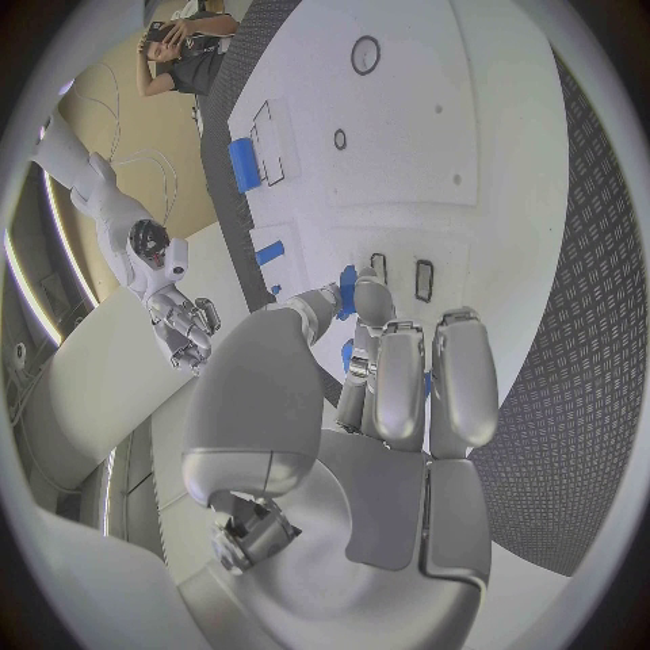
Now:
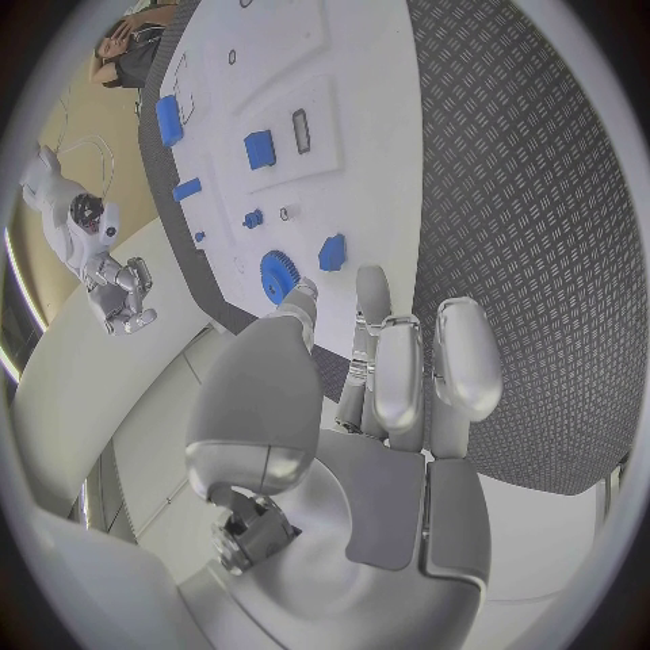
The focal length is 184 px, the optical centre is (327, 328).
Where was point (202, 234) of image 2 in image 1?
[278, 287]
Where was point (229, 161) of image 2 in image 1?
[322, 243]
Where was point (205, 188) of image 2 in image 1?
[287, 252]
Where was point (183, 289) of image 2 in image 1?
[236, 292]
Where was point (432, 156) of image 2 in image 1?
[534, 345]
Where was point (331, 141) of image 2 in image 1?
[453, 302]
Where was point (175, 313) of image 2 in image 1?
[226, 314]
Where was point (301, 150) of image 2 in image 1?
[418, 292]
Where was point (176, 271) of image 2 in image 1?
[231, 275]
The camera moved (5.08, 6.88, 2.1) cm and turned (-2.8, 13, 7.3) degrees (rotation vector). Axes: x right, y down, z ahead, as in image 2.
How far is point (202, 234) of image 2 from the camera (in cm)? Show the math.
Match in image 1: (278, 287)
Lens distortion: too large to triangulate
Estimated depth ≈ 24.5 cm
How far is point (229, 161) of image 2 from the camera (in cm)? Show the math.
Match in image 1: (322, 243)
Lens distortion: too large to triangulate
Estimated depth ≈ 15.0 cm
